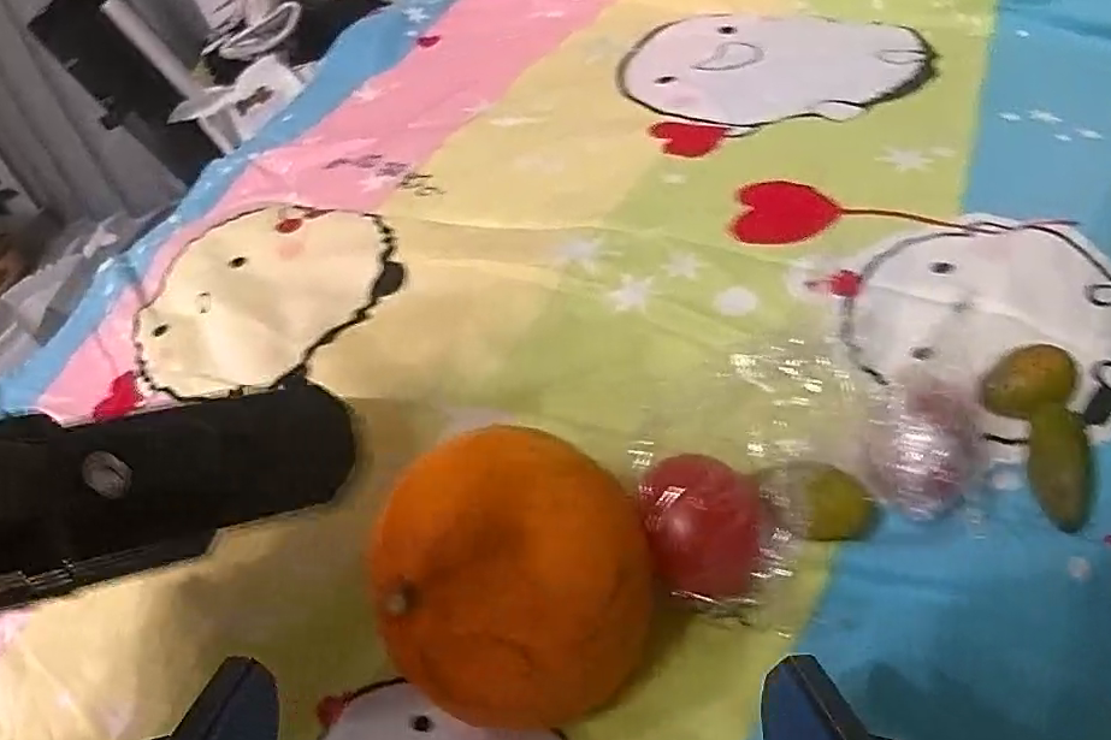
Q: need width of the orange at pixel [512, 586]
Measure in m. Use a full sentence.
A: A gripper closing on the orange at pixel [512, 586] needs an opening of about 0.056 m.
